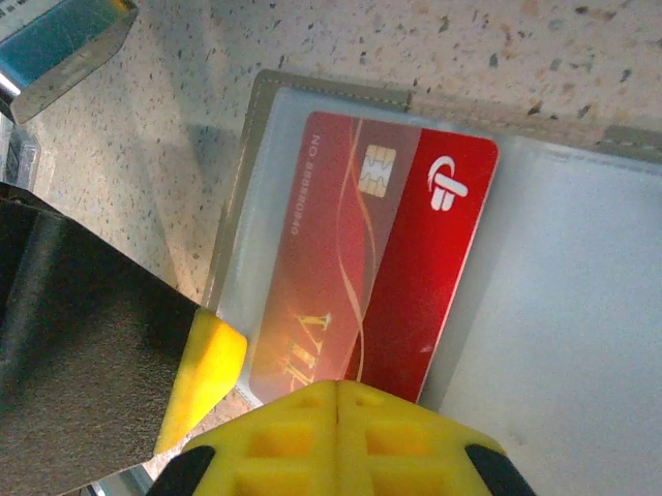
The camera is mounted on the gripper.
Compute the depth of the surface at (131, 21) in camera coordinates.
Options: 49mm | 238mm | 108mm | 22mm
108mm
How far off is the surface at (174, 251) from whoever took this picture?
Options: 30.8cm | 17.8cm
17.8cm
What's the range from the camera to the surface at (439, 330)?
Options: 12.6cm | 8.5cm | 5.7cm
8.5cm
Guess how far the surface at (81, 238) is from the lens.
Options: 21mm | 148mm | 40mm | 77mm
77mm
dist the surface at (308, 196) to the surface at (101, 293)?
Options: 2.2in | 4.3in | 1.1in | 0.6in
2.2in
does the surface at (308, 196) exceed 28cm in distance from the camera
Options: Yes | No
No
